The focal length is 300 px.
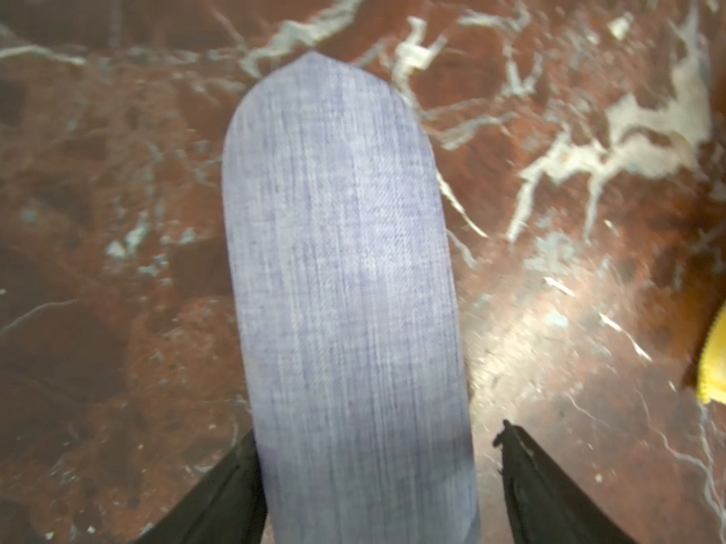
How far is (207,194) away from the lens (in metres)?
0.111

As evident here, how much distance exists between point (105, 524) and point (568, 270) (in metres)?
0.198

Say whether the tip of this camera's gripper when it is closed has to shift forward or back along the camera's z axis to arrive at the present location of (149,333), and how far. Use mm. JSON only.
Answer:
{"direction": "forward", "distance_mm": 22}

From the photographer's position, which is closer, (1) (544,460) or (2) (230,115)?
(1) (544,460)

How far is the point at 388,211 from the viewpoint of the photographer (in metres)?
0.075

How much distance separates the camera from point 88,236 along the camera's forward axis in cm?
11.5

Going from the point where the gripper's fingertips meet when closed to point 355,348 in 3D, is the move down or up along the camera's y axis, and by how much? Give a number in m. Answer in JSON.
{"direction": "up", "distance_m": 0.033}

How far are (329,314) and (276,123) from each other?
4.5cm

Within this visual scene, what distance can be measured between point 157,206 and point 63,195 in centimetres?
3.2

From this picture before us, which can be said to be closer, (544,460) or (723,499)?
(544,460)

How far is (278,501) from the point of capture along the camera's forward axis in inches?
3.05

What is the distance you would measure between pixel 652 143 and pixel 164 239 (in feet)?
0.583

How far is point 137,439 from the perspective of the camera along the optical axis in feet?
0.398

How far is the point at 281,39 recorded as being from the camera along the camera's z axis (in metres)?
0.105

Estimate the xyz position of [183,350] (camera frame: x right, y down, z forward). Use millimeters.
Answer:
(-65, 27, 117)

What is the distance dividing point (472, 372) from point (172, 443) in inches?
4.56

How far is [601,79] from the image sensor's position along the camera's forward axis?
10.1cm

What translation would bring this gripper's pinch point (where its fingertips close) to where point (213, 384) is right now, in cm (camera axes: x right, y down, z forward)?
(-6.2, -1.1, 2.3)

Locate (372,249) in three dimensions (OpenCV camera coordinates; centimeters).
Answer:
(0.3, -0.5, 7.4)

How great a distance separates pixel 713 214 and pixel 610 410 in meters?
0.079

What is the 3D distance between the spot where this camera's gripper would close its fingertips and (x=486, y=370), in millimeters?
46

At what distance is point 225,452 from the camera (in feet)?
0.394

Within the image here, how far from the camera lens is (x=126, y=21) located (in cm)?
10.7

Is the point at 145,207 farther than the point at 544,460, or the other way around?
the point at 145,207

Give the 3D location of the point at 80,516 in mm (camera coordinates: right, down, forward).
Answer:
(-107, 87, 125)
